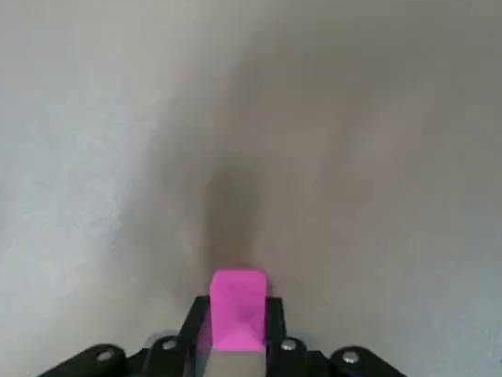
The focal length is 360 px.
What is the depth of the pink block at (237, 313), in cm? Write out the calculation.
Actual size ≈ 3.3 cm
Edges: (236, 350), (239, 270)
Apparent size = √((239 − 236)² + (350 − 270)²) = 80 px
Distance = focal length × actual size ÷ apparent size = 360 × 3.3 ÷ 80 = 14.8 cm
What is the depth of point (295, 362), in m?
0.099
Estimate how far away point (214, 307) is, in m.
0.146
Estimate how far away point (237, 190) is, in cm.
14.9
